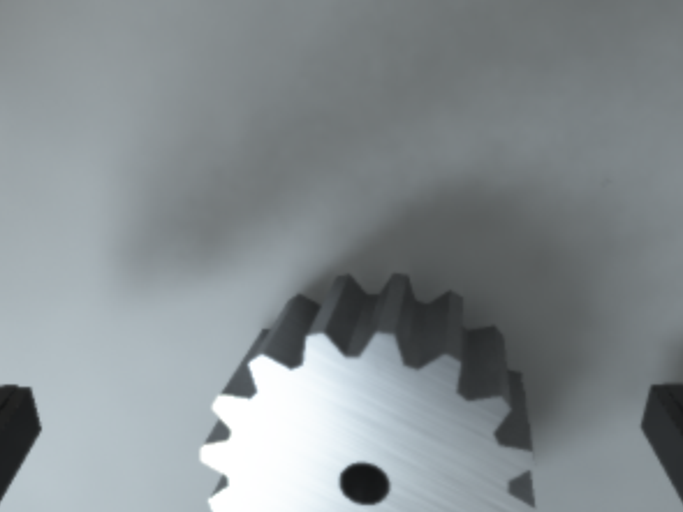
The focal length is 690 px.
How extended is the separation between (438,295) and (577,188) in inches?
1.08

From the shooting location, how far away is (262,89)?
106mm

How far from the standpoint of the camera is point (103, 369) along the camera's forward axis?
129 mm

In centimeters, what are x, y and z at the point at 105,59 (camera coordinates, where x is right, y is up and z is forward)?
(-3.6, 3.0, 10.9)

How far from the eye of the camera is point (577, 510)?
4.80 inches

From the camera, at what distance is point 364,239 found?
112 millimetres

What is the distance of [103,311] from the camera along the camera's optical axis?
12.5 centimetres

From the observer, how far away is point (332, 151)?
0.11 m

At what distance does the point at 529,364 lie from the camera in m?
0.11

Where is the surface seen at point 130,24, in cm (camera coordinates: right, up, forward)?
(-3.2, 3.5, 10.7)

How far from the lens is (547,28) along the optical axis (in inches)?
3.80

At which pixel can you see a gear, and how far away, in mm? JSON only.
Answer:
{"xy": [385, 425], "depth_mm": 97}
